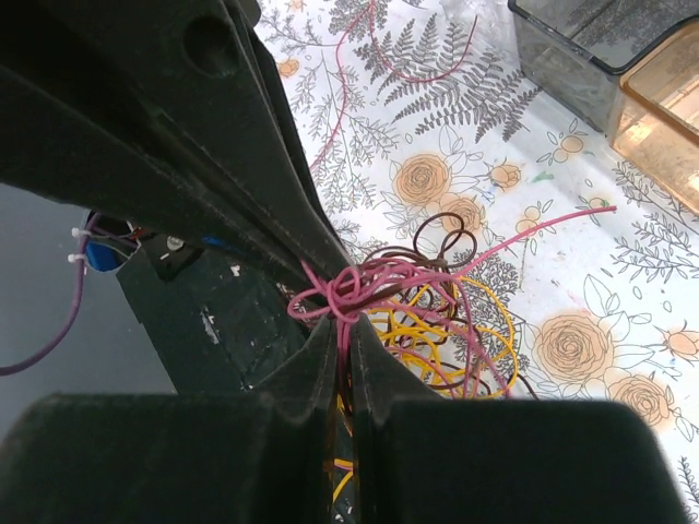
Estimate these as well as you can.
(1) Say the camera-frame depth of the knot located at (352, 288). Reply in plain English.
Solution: That's 4.5 in.
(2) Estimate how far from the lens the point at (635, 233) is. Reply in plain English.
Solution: I'd estimate 9.7 in.
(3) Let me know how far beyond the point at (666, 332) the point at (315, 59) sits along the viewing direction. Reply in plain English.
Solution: My estimate is 5.6 in.
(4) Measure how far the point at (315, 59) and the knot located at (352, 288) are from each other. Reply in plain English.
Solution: It comes to 12.6 in.
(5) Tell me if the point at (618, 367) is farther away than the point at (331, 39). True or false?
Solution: False
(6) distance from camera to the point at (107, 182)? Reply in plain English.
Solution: I'd estimate 2.9 in.
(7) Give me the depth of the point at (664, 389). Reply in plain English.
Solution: Somewhere near 8.9 in.
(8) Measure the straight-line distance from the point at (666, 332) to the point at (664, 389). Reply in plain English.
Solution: Close to 1.2 in.
